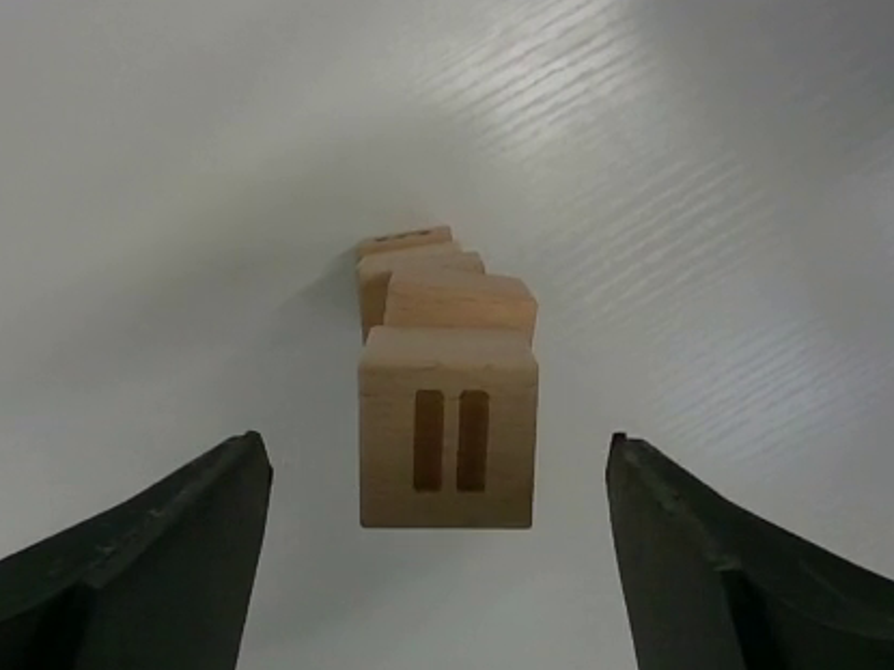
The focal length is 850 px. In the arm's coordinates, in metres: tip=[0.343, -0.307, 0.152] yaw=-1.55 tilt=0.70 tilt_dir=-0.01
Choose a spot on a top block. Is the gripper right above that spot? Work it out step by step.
Top block: pixel (447, 440)
Where the gripper would land: (433, 452)
Offset right in the image ≈ 0.003 m
Offset up in the image ≈ 0.005 m
Image right, in the arm's axes = (cos(yaw), sin(yaw)) = (cos(-1.55), sin(-1.55)) = (0.021, -1.000)
Image up, in the arm's axes = (-sin(yaw), cos(yaw)) = (1.000, 0.021)
Move = offset right × image right + offset up × image up = 0.003 × (0.021, -1.000) + 0.005 × (1.000, 0.021) = (0.005, -0.003) m
Target = tip + move = (0.343, -0.307) + (0.005, -0.003) = (0.348, -0.310) m
Distance to move = √(0.005² + (-0.003)²) = 0.006 m
Lined up (within 0.02 m)? 0.006 < 0.02, so yes
